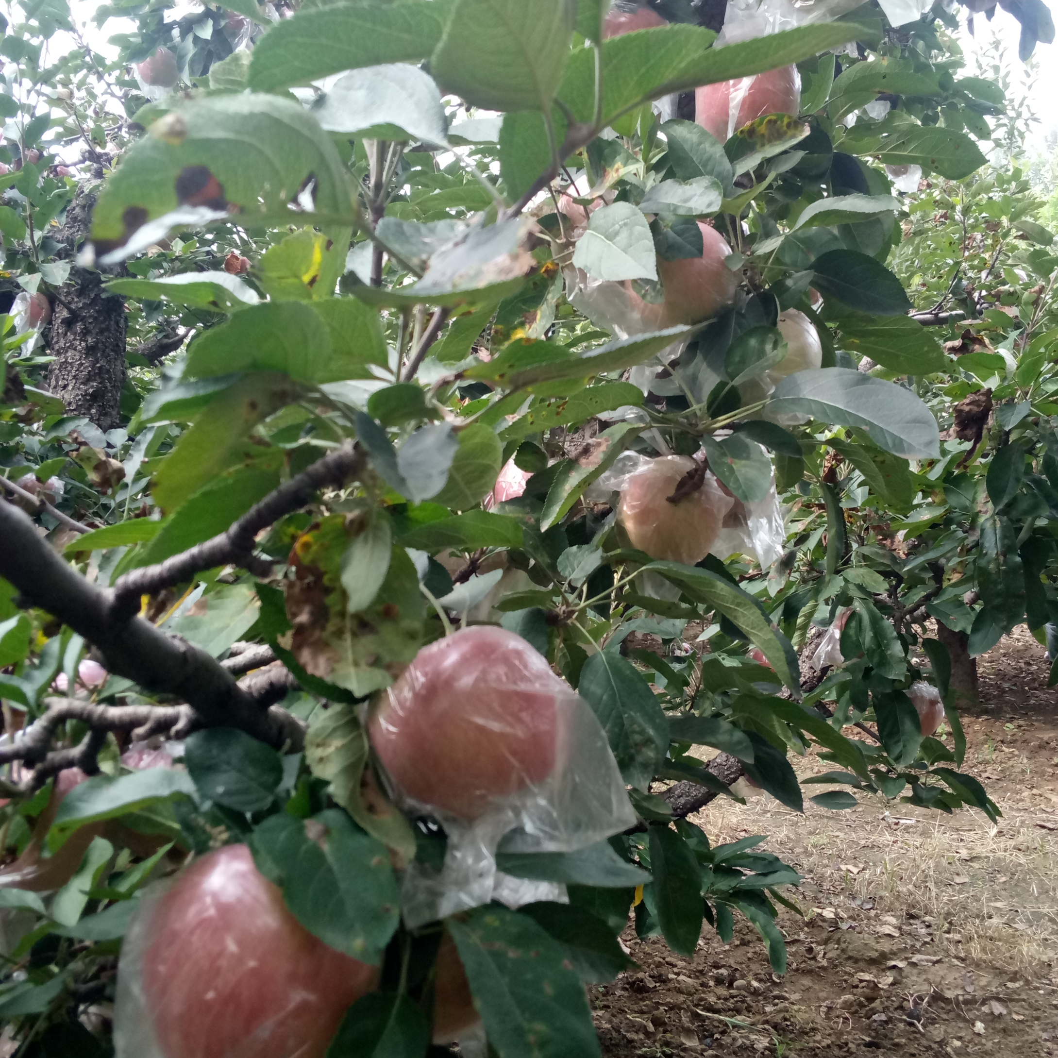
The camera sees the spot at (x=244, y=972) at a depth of 422 mm.
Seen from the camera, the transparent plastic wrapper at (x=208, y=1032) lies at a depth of 419 mm.
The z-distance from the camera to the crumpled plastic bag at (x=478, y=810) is 480 mm.
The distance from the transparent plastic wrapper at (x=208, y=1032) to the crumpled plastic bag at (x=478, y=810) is 123 mm.
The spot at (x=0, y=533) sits 398 mm from the camera.
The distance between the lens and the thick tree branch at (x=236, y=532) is 442 mm.
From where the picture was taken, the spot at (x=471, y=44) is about 418 mm away.
